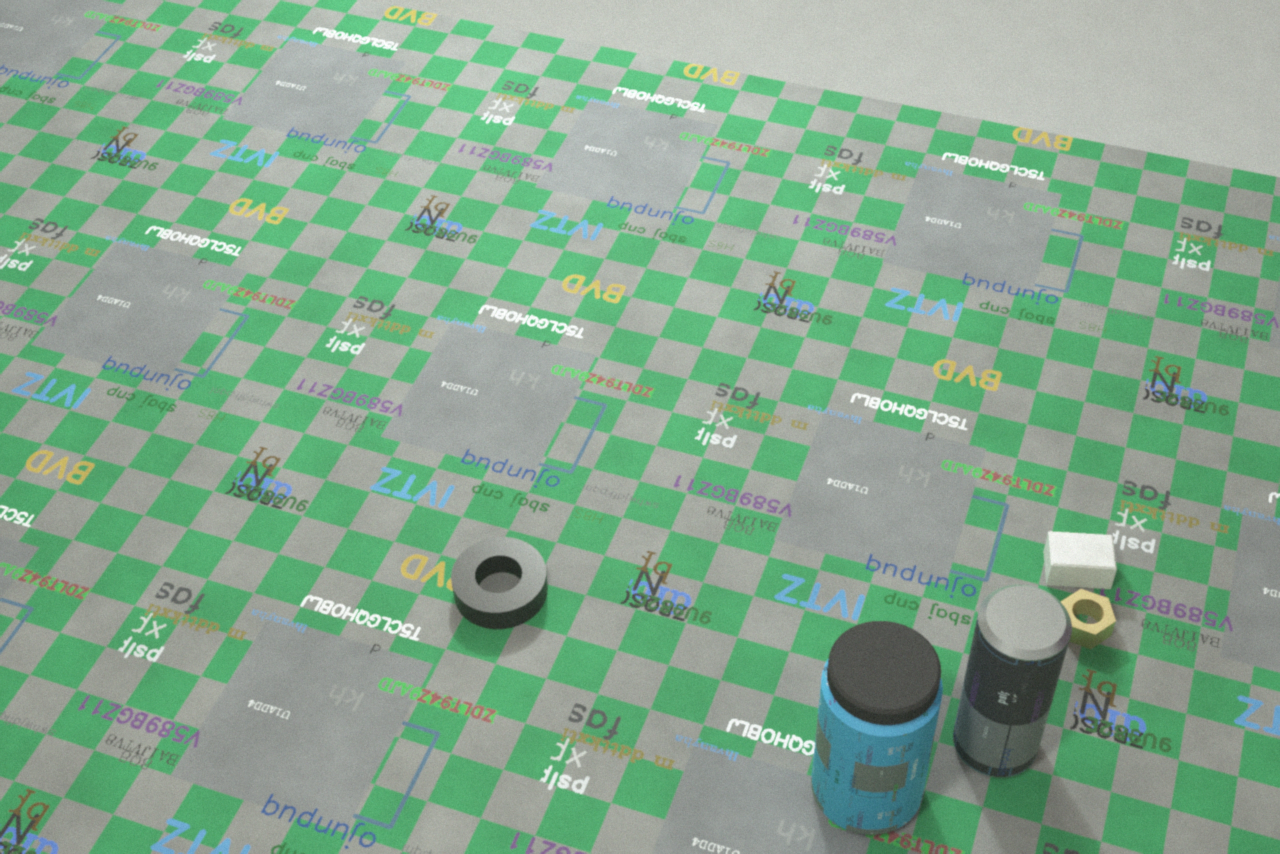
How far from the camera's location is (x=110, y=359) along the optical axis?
1.315 metres

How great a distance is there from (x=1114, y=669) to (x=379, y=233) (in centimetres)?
68.6

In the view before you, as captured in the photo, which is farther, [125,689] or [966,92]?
[966,92]

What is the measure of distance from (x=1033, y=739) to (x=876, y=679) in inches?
5.57

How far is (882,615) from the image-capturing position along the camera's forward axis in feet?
3.721

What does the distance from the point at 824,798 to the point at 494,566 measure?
0.284 m

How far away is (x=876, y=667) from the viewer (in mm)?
945

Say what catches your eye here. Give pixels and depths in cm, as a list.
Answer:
- jar [875, 726]: 93.8 cm

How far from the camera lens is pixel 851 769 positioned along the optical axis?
97.2 cm

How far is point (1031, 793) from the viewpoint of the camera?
1.041 metres

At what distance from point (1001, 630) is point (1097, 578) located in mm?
203

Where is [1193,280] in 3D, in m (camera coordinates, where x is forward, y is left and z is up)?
(1.349, -0.440, 0.117)

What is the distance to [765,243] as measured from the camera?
139.0 cm

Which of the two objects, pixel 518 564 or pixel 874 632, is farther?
pixel 518 564

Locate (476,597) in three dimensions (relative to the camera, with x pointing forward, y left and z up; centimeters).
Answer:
(112.8, 10.9, -11.3)

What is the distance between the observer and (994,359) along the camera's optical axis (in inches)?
50.96

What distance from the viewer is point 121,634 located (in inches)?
44.77

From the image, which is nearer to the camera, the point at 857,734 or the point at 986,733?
the point at 857,734
